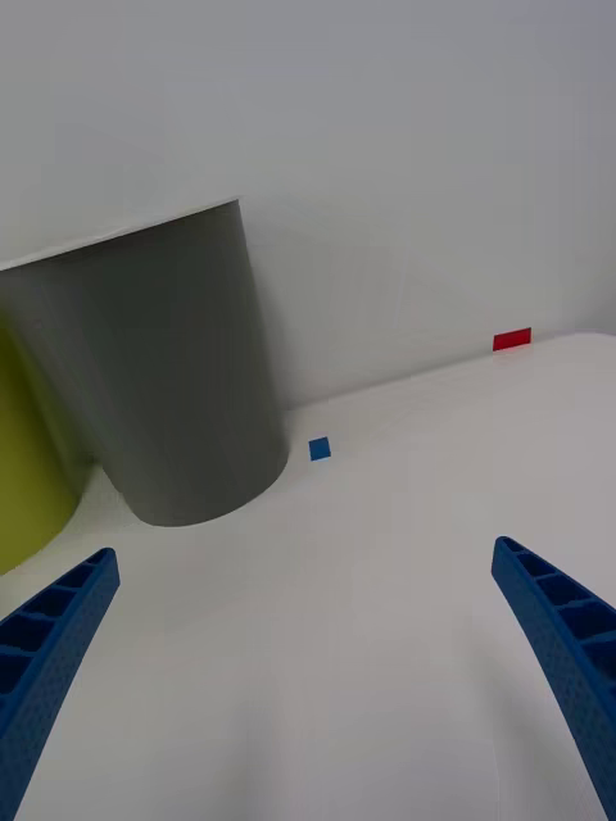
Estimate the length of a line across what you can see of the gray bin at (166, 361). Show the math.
True span ~ 15.6 cm
Edges: (67, 406), (263, 347)
Apparent span = sqrt((263 - 67)**2 + (406 - 347)**2) = 205 px
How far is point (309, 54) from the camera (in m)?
0.424
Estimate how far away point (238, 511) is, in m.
0.417
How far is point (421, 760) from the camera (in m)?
0.215
